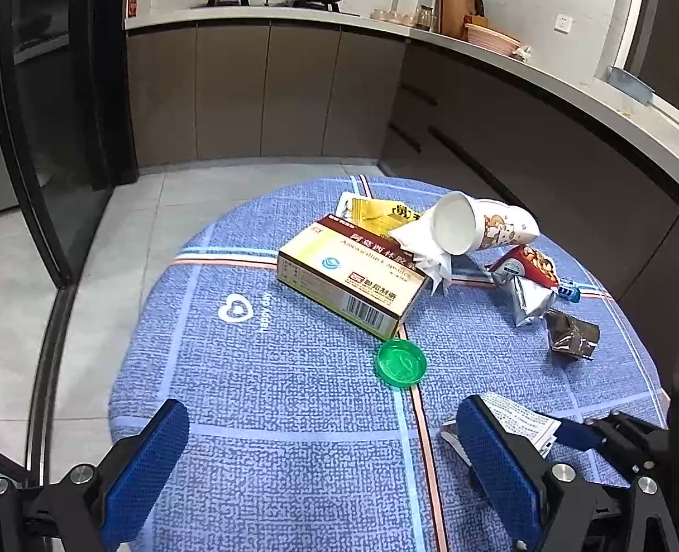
Between the medicine box at <352, 276> and the yellow packet at <374, 212>, the more distant from the lens is the yellow packet.
The z-distance from the camera to the dark foil wrapper at <572, 334> is 25.4 centimeters.
The distance between the lens and the green lid at <400, 362> is 23.4 centimeters.
From the camera's viewpoint, the closer of the tipped paper cup at <480, 223> and point <566, 141> is the tipped paper cup at <480, 223>.
In camera coordinates, the folded printed paper leaflet at <519, 421> has a depth of 17.9 centimeters.
